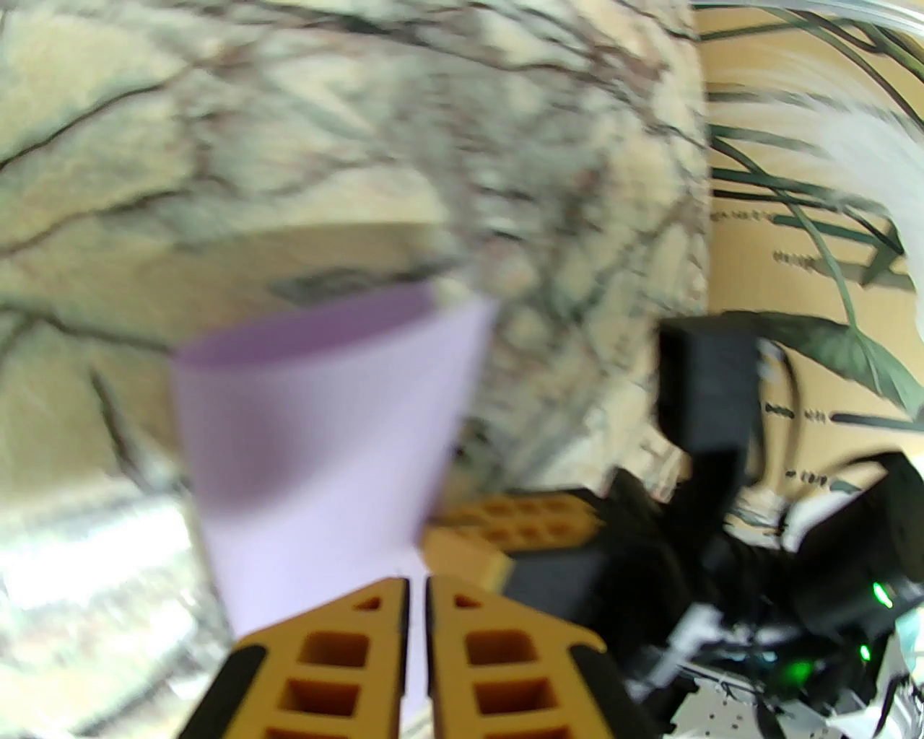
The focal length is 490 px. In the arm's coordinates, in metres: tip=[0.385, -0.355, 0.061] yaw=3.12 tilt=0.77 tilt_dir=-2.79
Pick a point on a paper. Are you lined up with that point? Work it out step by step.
Paper: pixel (319, 421)
Spot straight below the gripper: (278, 496)
Offset right in the image ≈ 0.015 m
Offset up in the image ≈ 0.018 m
Image right, in the arm's axes = (cos(yaw), sin(yaw)) = (cos(3.12), sin(3.12)) = (-1.000, 0.022)
Image up, in the arm's axes = (-sin(yaw), cos(yaw)) = (-0.022, -1.000)
Move = offset right × image right + offset up × image up = 0.015 × (-1.000, 0.022) + 0.018 × (-0.022, -1.000) = (-0.015, -0.018) m
Goal = tip + move = (0.385, -0.355) + (-0.015, -0.018) = (0.370, -0.373) m
Distance to move = √((-0.015)² + (-0.018)²) = 0.023 m
Lined up (within 0.02 m)? 0.023 ≥ 0.02, so no
